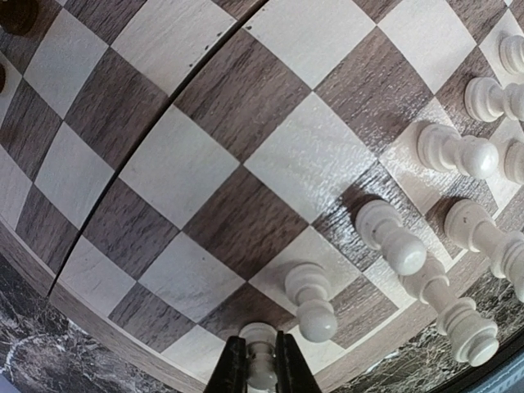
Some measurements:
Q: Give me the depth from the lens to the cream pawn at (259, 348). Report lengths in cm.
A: Approximately 8.1 cm.
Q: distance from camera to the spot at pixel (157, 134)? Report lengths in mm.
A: That's 82 mm.
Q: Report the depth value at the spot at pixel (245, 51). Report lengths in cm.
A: It's about 7.4 cm away.
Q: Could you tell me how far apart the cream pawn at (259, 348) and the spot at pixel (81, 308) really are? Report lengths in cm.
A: 8.6 cm
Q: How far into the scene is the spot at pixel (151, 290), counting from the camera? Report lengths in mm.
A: I'd estimate 100 mm.
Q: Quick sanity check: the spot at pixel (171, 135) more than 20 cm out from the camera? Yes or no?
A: no
